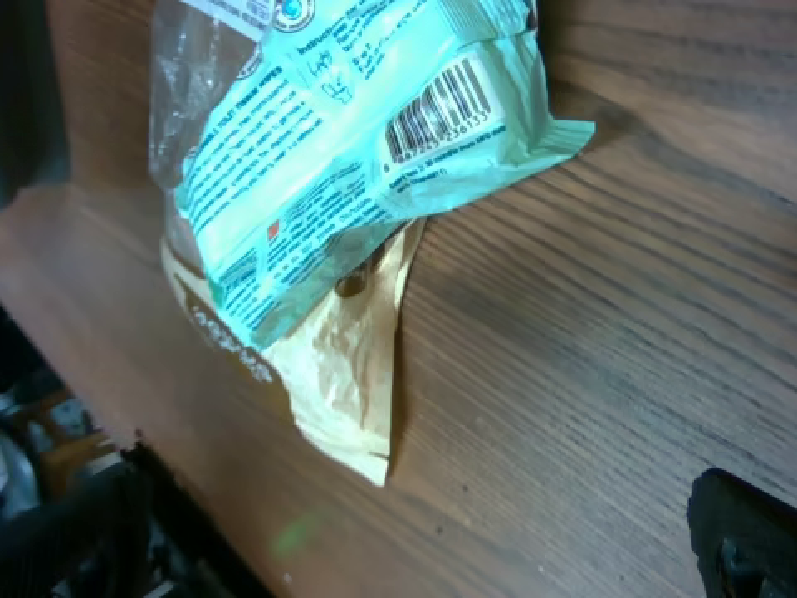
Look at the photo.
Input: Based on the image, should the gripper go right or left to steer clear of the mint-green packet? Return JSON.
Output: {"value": "right"}
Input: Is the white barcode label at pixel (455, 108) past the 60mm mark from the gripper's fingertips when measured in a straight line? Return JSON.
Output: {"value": true}
